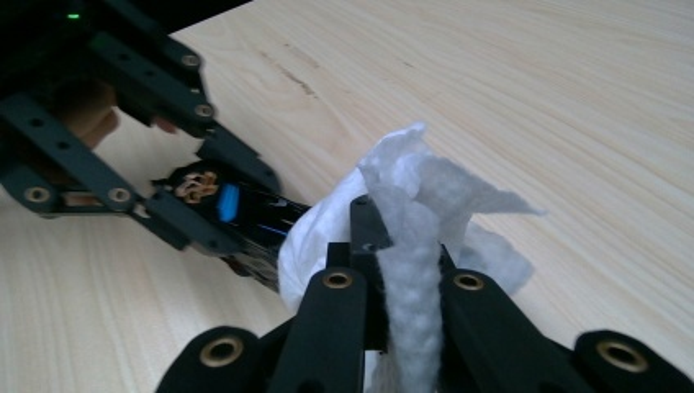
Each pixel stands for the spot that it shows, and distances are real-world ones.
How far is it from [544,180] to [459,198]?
0.458 ft

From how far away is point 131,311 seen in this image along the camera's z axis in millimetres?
184

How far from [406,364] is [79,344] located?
0.188 m

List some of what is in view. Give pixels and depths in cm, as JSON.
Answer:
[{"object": "white wipe", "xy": [410, 215], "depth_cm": 8.2}]

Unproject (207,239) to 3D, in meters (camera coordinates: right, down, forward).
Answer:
(-0.053, 0.016, 0.135)

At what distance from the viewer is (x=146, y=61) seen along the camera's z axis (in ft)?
0.449

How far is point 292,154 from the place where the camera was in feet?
0.795

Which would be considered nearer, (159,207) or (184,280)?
(159,207)

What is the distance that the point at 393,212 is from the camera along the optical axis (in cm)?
8.3

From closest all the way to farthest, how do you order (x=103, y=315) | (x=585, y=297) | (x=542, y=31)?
(x=585, y=297), (x=103, y=315), (x=542, y=31)

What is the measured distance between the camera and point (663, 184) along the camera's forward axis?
19.5 centimetres

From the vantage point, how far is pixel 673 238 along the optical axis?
176mm

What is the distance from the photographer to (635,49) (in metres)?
0.271

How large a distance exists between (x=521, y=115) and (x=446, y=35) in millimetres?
117

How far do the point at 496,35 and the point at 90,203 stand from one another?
0.318 metres

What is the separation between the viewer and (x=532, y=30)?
0.996 ft

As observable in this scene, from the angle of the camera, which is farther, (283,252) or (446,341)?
(283,252)

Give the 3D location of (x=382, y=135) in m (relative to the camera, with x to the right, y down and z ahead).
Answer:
(0.025, -0.043, 0.244)
